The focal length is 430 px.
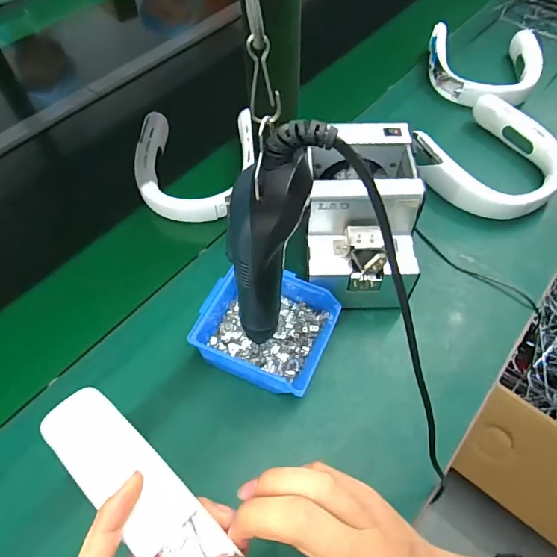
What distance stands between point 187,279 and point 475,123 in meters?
0.583

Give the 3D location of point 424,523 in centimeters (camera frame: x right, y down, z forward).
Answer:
(39.0, 65.2, 115.3)

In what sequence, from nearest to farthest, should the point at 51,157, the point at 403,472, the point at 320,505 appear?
the point at 320,505 < the point at 403,472 < the point at 51,157

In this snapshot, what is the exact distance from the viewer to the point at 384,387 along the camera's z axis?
1.612ft

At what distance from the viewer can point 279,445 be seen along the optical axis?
462mm

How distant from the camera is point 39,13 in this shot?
1.122 meters

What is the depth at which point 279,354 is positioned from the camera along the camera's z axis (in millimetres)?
495

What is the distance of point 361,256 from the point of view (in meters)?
0.480

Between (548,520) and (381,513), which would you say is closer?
(381,513)

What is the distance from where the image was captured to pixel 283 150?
20.6 cm

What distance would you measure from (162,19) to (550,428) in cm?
233.3

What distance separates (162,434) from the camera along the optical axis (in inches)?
18.44

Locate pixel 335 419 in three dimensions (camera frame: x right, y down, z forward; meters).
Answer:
(0.062, 0.154, 0.470)

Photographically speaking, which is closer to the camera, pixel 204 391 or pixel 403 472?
pixel 403 472

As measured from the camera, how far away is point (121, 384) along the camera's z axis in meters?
0.501

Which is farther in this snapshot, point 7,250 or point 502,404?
point 7,250

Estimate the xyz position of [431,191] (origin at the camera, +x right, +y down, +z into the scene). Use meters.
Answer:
(0.230, -0.131, 0.645)

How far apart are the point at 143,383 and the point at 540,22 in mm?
1072

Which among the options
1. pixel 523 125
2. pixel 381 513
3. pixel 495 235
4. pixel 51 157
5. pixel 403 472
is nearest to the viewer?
pixel 381 513

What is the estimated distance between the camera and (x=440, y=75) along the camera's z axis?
799mm

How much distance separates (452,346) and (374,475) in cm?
18.5

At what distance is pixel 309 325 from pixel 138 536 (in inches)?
11.86

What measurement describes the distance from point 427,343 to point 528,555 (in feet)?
2.944
